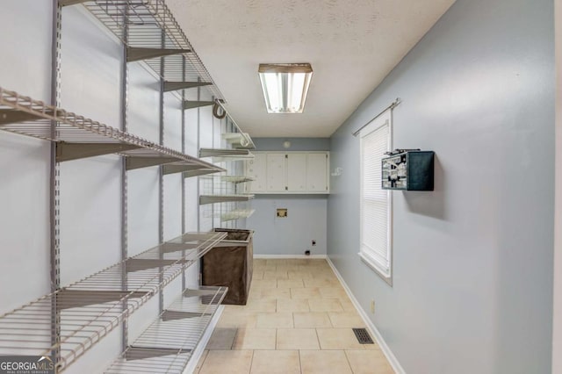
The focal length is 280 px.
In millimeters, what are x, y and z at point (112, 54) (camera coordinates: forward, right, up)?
(1316, -789, 620)

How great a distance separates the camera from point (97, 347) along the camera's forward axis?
47.3 inches

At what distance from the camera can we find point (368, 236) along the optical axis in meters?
3.10

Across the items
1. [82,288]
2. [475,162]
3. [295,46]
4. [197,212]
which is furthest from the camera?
[197,212]

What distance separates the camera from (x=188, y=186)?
2445 millimetres

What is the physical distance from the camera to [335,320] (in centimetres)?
307

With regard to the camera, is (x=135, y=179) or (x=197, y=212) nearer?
(x=135, y=179)

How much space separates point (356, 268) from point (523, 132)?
2.69 metres

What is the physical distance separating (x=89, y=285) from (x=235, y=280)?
231 cm

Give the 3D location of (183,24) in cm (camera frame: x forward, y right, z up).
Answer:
(171, -59, 99)

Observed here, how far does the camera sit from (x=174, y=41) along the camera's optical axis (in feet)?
4.49

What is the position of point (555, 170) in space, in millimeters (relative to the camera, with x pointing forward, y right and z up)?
(930, 910, 54)

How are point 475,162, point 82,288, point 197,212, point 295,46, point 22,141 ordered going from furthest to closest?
point 197,212 → point 295,46 → point 475,162 → point 82,288 → point 22,141

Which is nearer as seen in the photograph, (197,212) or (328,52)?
(328,52)

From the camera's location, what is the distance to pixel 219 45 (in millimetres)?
1967

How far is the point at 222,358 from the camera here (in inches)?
94.0

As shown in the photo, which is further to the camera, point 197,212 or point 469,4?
point 197,212

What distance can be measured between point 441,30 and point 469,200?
1.04 m

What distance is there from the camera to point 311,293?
386 cm

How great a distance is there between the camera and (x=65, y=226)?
103 centimetres

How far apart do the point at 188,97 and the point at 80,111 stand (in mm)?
1408

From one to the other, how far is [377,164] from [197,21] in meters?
2.06

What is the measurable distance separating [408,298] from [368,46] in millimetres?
1850
